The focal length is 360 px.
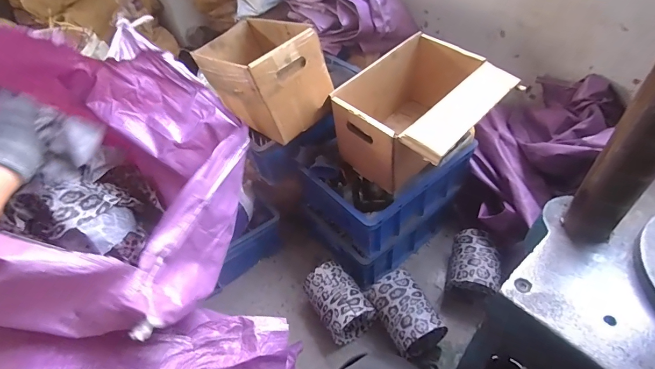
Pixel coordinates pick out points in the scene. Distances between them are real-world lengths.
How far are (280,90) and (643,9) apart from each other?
0.857m

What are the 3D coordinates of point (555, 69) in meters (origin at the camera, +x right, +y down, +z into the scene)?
(0.645, -0.326, 1.016)

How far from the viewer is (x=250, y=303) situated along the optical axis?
39.38 inches

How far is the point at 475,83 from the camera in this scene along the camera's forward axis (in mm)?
759

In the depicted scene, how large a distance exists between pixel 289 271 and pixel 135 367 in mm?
577

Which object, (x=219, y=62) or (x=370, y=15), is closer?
(x=219, y=62)

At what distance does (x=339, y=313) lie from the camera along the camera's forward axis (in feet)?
2.724

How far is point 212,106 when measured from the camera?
0.687 m

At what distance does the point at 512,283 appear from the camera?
503 mm

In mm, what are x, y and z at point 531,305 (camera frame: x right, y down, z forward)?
(271, 161, 477)

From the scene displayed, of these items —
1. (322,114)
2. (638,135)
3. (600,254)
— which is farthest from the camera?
(322,114)

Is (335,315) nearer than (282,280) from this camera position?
Yes

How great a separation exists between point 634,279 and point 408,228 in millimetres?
499

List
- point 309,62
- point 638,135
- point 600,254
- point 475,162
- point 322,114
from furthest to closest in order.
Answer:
1. point 475,162
2. point 322,114
3. point 309,62
4. point 600,254
5. point 638,135

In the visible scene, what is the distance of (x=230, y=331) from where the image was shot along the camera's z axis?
58.5cm

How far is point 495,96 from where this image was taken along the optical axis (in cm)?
72.9

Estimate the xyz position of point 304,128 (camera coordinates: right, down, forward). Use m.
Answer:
(-0.057, -0.137, 0.873)

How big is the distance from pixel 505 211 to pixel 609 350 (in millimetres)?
472

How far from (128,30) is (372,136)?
0.481m

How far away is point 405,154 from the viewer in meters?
0.780

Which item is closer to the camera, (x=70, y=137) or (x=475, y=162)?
(x=70, y=137)

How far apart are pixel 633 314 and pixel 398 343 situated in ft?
1.506

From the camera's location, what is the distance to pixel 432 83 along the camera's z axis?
935 millimetres
